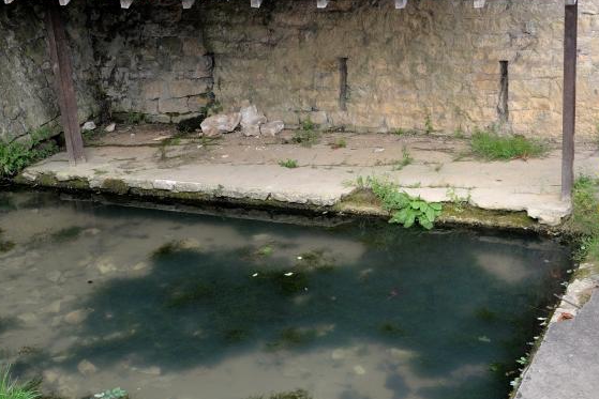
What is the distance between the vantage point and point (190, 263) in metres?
7.74

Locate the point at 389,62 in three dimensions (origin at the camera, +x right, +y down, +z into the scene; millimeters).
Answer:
(1027, -1566, 9849)

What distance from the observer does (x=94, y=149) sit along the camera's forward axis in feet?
34.1

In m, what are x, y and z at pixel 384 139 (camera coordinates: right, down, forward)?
(0.97, -0.69, 9.90)

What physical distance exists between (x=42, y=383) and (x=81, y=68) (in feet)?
19.2

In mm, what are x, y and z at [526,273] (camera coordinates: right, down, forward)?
(1881, 612, 7144)

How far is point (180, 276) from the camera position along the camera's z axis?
7517mm

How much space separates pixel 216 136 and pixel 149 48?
4.99 feet

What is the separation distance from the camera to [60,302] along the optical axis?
23.7 feet

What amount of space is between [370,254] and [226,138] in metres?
3.43

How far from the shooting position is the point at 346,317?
22.0 ft

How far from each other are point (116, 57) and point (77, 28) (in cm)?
60

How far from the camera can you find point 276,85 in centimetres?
1055

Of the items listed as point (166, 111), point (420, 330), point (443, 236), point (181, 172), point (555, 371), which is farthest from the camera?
point (166, 111)

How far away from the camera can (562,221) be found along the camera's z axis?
756 cm

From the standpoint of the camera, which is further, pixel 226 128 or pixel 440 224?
pixel 226 128

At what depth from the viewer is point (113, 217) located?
881 cm

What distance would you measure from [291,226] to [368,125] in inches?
94.2

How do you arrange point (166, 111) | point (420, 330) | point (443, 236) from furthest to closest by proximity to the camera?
point (166, 111) → point (443, 236) → point (420, 330)

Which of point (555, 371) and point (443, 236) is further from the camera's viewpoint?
point (443, 236)

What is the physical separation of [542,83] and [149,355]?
17.0 ft

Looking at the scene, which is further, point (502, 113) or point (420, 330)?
point (502, 113)

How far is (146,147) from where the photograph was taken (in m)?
10.4
